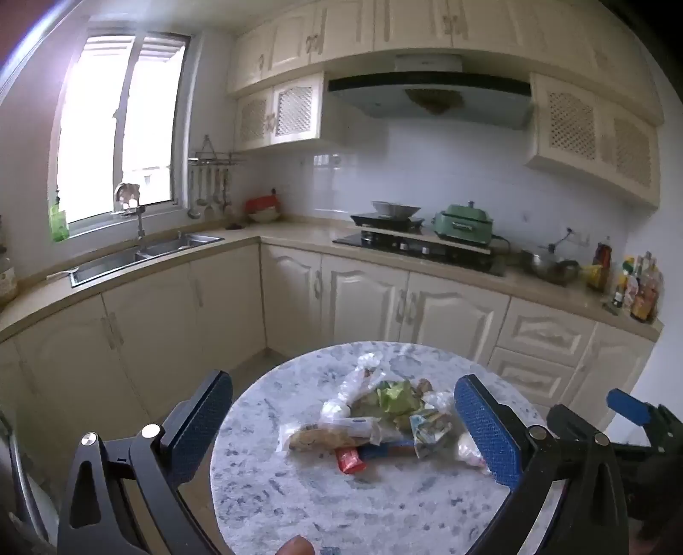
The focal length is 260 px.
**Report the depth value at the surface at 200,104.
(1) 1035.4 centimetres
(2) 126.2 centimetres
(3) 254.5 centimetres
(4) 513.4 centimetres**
(2) 126.2 centimetres

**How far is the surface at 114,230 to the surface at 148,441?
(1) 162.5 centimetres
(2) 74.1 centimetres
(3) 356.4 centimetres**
(1) 162.5 centimetres

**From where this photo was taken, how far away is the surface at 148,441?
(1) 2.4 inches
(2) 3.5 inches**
(1) 2.4 inches

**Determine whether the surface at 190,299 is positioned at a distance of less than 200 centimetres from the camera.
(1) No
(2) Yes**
(2) Yes

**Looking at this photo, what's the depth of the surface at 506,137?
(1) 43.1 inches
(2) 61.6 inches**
(1) 43.1 inches

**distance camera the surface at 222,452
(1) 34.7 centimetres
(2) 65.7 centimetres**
(1) 34.7 centimetres

